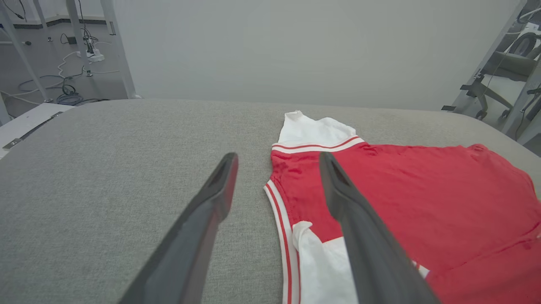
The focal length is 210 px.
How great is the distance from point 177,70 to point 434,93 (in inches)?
35.79

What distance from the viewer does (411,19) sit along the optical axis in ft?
1.914

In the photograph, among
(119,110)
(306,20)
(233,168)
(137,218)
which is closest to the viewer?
(233,168)

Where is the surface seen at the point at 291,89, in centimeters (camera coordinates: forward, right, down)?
(69.5, 7.2, -18.5)

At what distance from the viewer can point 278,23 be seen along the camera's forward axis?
567 millimetres

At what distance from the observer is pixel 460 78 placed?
717mm

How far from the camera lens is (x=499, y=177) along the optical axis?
13.39 inches

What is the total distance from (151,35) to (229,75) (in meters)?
0.235

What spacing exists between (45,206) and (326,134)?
387 millimetres

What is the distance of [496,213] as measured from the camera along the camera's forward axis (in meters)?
0.279

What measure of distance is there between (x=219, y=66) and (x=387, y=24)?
1.679 feet

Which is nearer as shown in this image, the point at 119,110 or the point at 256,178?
the point at 256,178

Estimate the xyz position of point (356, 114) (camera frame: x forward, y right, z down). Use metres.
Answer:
(0.470, 0.199, -0.069)

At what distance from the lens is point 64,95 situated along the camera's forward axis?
1077 mm

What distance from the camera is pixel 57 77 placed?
123.6cm

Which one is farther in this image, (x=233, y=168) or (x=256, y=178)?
(x=256, y=178)

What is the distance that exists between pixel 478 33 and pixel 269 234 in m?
0.900

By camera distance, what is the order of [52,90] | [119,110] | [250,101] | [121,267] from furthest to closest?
1. [52,90]
2. [250,101]
3. [119,110]
4. [121,267]

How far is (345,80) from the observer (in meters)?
0.688

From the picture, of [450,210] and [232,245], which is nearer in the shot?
[232,245]

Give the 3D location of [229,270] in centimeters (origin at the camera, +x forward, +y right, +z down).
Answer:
(19.2, -3.9, 12.0)

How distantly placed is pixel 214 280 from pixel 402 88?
818 millimetres

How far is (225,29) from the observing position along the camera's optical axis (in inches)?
22.30
